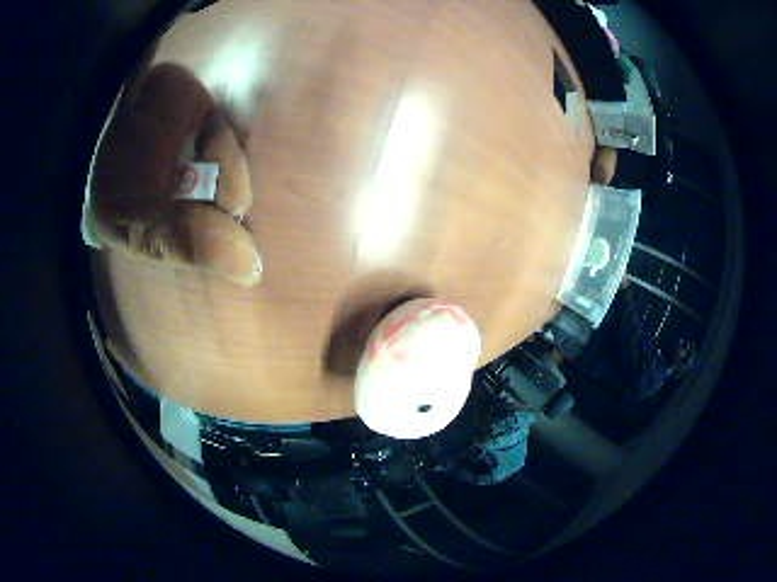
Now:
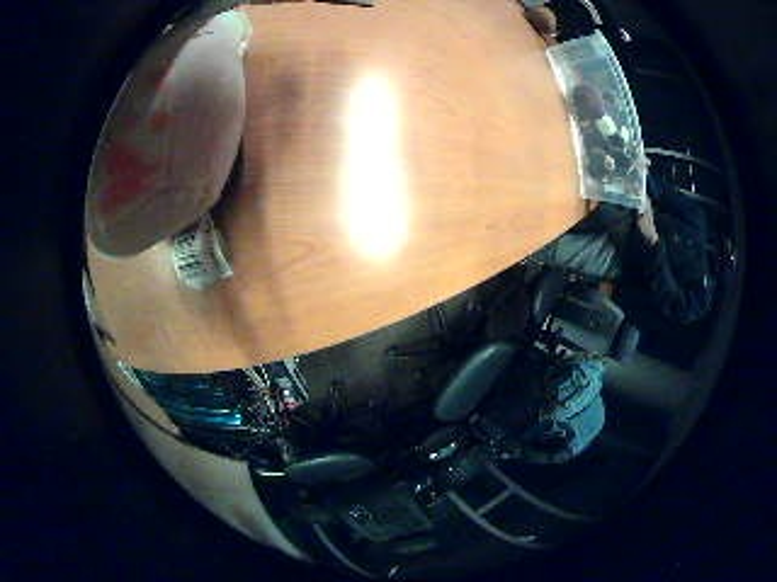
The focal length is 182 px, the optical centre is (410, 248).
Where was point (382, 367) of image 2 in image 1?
hidden
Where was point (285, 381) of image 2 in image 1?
hidden
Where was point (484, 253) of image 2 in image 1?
[481, 359]
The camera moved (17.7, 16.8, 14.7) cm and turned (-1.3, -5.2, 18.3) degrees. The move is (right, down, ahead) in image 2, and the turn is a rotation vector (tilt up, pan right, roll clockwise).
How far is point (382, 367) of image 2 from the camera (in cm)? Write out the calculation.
Same point in image 1: hidden, so can't triangulate
Depth: about 109.8 cm
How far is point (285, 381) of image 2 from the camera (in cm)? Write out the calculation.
Same point in image 1: hidden, so can't triangulate
Depth: about 48.6 cm
